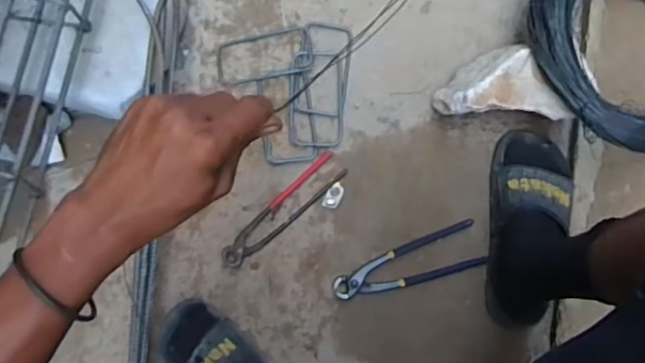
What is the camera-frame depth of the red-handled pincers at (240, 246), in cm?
77.2
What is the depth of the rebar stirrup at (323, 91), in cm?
80.3
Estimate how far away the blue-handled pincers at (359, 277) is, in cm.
75.2
